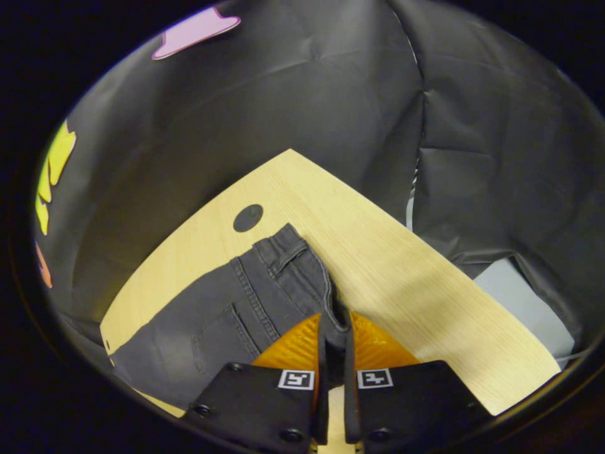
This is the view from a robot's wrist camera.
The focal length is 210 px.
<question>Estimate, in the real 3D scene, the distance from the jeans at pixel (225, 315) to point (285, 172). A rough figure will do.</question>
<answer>25 cm</answer>
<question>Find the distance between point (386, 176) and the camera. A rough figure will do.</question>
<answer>54 cm</answer>
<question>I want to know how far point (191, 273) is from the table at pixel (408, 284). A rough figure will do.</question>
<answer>28 cm</answer>
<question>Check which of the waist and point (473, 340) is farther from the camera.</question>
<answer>the waist</answer>
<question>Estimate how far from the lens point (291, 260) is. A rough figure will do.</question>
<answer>19 cm</answer>
